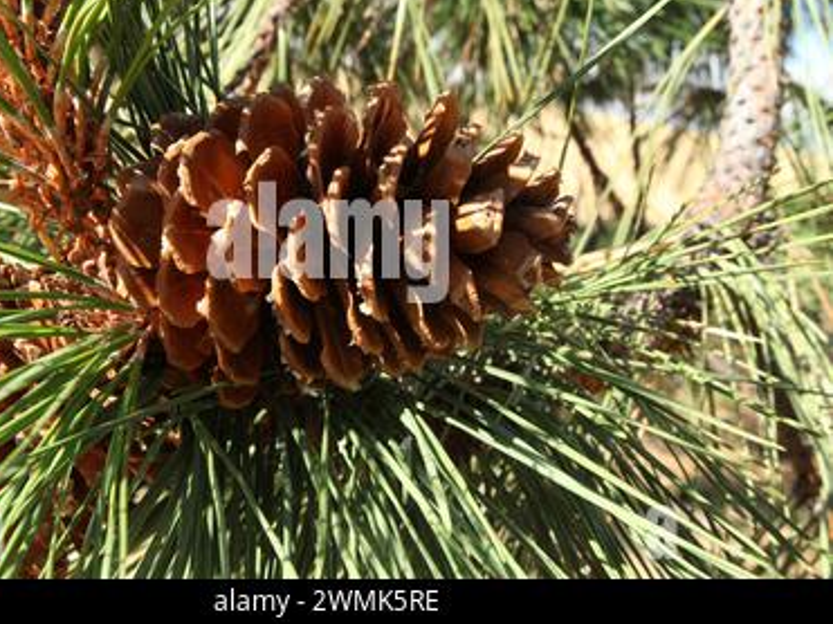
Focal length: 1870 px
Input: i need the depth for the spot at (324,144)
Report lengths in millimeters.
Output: 431 mm
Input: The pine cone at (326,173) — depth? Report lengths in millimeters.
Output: 432 mm
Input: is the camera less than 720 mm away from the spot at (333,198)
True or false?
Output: true
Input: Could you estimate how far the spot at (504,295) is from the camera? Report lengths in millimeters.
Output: 429 mm
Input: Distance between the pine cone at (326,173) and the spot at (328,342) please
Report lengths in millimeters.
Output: 39 mm
